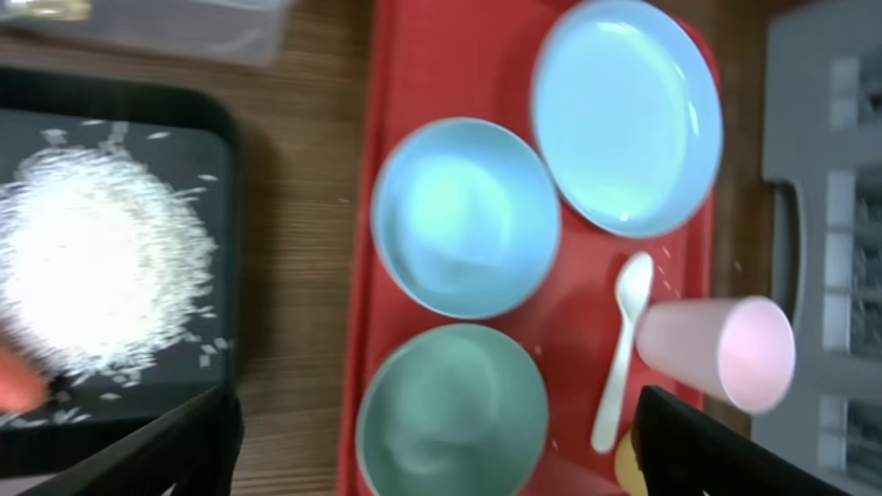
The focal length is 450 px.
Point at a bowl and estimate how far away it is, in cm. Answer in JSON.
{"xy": [463, 204], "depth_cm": 31.0}
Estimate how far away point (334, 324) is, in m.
0.284
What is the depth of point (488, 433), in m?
0.305
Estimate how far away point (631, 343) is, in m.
0.352
